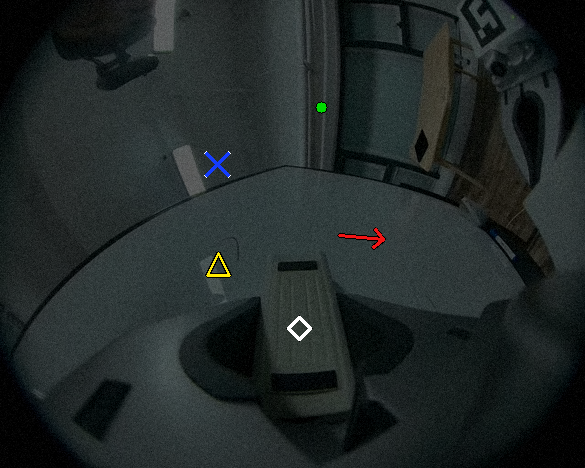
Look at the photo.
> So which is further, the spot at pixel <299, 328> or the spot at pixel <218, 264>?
spot at pixel <218, 264>
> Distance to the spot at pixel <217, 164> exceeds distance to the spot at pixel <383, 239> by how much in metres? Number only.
1.68
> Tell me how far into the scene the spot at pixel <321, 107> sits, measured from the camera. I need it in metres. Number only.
1.42
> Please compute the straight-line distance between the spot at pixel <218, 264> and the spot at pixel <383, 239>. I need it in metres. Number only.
0.23
